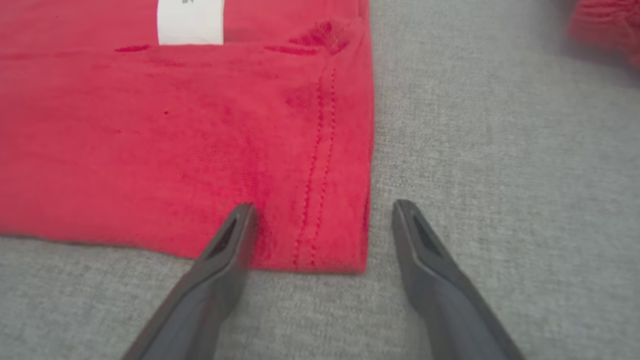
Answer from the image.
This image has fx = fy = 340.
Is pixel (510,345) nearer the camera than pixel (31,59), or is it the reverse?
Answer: pixel (510,345)
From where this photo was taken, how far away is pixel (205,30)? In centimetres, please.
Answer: Depth: 13.6 centimeters.
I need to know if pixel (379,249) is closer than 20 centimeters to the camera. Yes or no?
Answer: yes
